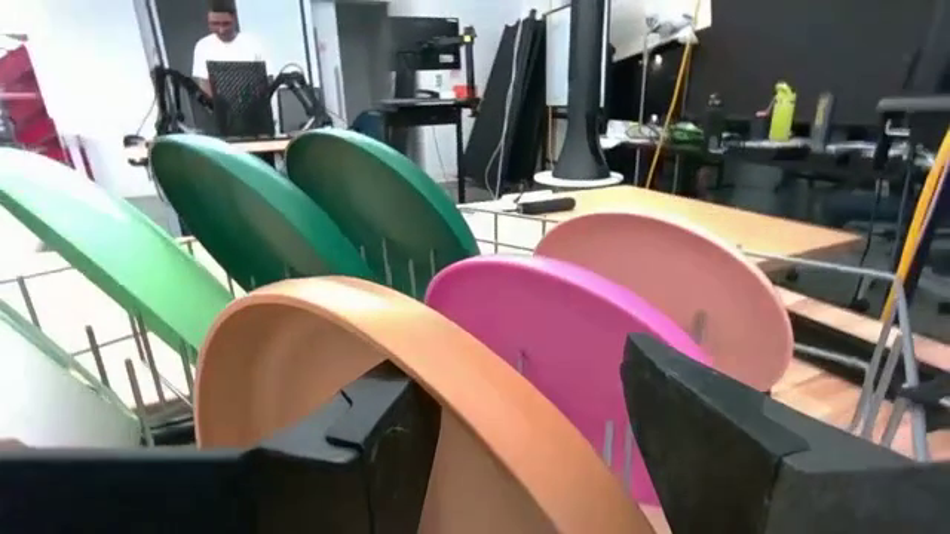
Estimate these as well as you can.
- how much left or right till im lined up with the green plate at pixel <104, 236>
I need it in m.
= left: 0.199
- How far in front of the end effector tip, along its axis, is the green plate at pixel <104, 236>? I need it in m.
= 0.133
